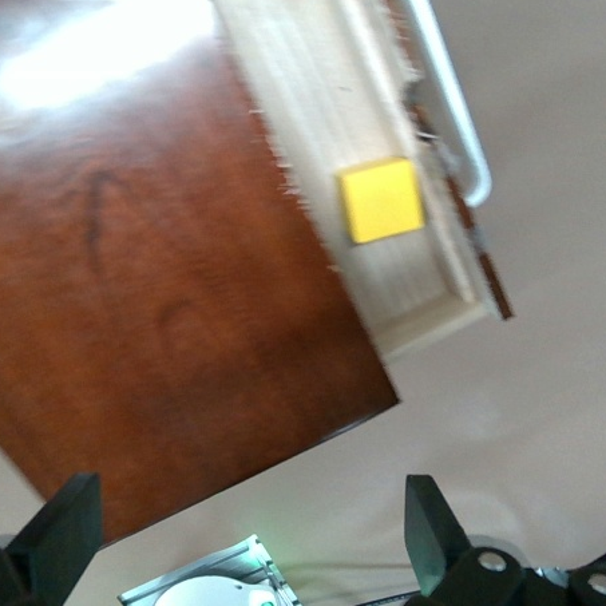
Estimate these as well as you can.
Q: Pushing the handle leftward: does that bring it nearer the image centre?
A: Yes.
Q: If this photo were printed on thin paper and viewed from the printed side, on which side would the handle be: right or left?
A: Right.
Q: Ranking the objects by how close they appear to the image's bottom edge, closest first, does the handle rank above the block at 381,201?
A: No.
